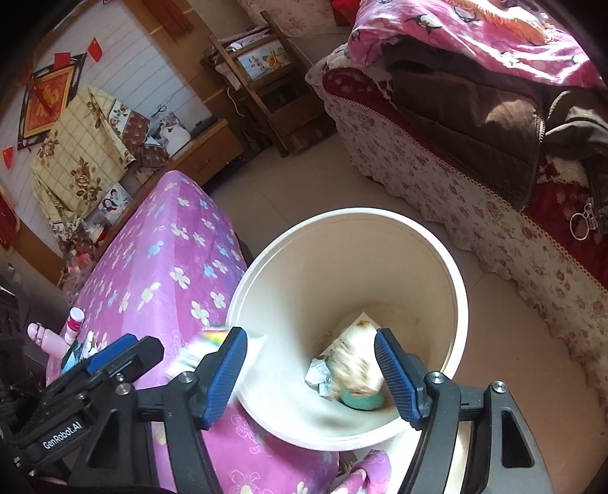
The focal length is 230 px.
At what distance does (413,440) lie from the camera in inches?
13.61

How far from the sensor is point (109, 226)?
47.86 inches

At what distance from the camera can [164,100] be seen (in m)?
1.049

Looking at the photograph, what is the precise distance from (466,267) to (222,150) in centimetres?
138.5

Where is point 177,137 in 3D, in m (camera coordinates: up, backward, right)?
(0.899, -1.238, -0.896)

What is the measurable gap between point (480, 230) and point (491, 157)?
0.711 feet

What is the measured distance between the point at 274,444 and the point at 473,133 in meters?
0.460

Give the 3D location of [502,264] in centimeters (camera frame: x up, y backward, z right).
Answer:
(0.9, -39.2, 43.7)

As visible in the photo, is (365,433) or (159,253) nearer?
(365,433)

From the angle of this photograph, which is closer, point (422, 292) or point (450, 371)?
point (450, 371)

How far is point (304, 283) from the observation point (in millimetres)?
351

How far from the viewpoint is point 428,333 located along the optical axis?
0.350 m

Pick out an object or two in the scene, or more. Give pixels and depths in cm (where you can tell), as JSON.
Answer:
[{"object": "pink bottle", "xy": [49, 340]}, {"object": "bin", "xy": [461, 304], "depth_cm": 16.3}, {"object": "small white bottle", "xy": [74, 319]}, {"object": "blurred carton", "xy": [211, 341]}]

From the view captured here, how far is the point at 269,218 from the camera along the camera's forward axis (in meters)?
0.994

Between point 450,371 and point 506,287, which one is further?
point 506,287

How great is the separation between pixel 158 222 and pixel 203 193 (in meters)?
0.345

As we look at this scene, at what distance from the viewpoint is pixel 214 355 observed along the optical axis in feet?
0.293

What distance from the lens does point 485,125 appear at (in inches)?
7.62
